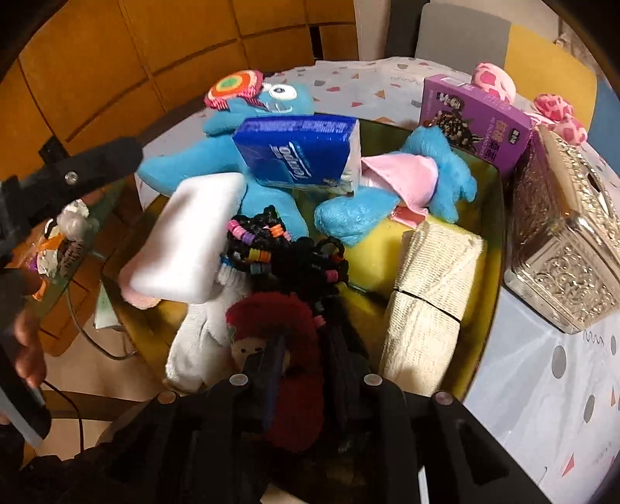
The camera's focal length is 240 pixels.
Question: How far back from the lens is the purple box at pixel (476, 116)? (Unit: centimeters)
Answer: It's roughly 14.6 cm from the lens.

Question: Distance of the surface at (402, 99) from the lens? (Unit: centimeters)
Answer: Approximately 33.2 cm.

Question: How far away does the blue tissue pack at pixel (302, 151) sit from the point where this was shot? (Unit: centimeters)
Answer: Depth: 11.9 cm.

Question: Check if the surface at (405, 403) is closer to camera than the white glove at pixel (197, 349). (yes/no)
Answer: yes

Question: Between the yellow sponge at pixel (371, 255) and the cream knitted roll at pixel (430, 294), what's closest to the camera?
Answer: Looks like the cream knitted roll.

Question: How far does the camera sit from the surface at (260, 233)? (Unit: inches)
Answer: Roughly 5.4 in from the viewpoint.

